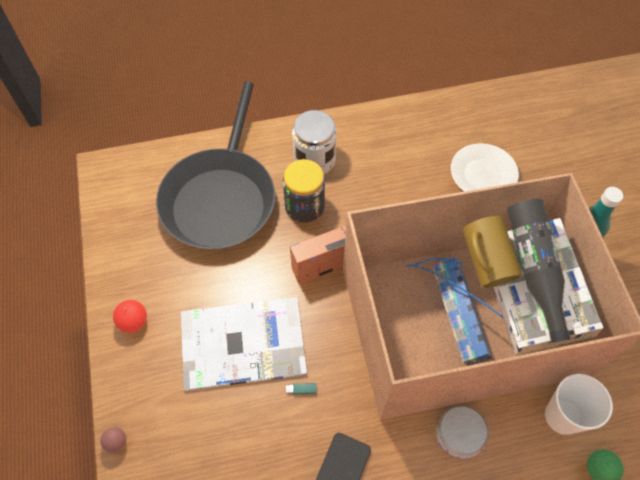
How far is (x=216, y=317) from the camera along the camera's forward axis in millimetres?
1223

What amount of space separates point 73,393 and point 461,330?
1447 millimetres

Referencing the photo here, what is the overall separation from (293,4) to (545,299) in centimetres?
231.2

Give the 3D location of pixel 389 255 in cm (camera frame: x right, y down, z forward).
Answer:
(13.5, 3.0, 125.9)

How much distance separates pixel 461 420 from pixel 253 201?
1.956 ft

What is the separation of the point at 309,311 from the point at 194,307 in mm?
220

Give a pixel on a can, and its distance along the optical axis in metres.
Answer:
[462,432], 1.097 metres

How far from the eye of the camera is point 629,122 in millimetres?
1461

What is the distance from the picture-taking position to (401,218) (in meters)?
1.138

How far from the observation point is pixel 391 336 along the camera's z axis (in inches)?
47.75

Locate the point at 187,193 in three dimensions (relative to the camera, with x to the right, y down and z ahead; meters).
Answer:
(-0.278, -0.098, 1.363)

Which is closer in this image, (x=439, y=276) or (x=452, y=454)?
(x=452, y=454)

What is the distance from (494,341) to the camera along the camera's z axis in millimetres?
1209

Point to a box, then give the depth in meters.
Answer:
(318, 255), 1.194 meters

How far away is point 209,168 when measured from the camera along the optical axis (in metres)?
1.386

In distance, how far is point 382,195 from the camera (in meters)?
1.366

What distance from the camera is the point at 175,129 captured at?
2625 millimetres

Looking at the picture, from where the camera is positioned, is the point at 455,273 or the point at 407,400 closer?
the point at 407,400

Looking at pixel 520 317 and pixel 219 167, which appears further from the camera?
pixel 219 167
